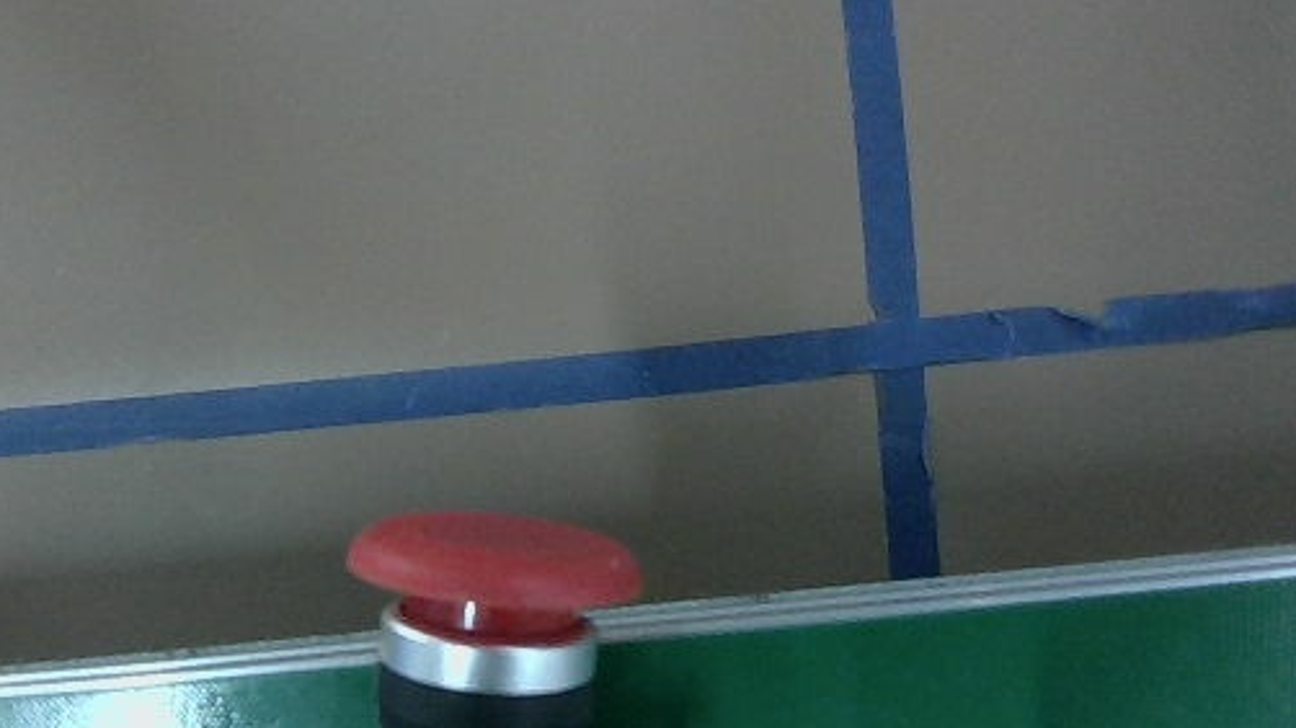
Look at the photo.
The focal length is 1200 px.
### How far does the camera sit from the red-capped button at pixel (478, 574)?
~16.8 cm

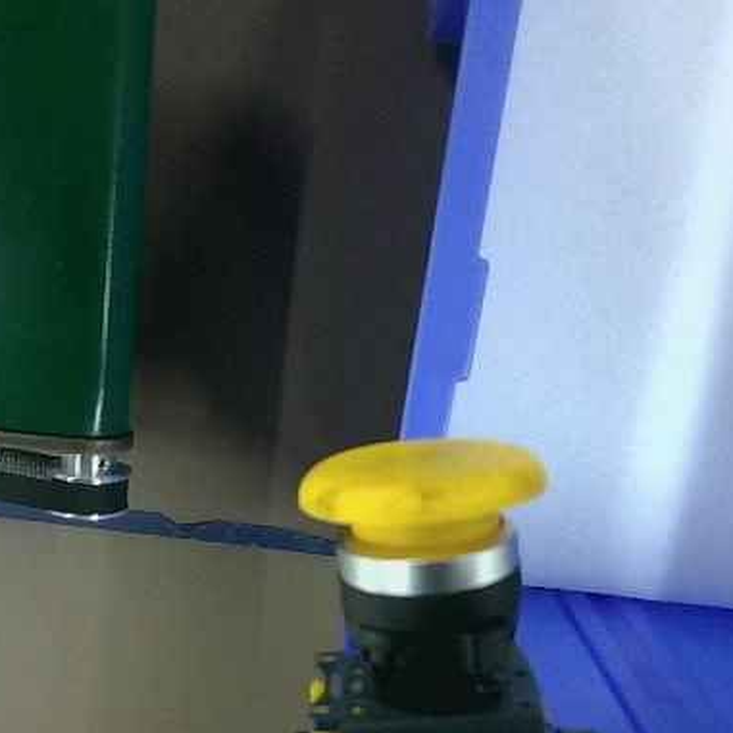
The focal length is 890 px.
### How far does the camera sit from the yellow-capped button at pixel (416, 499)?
~14.0 cm

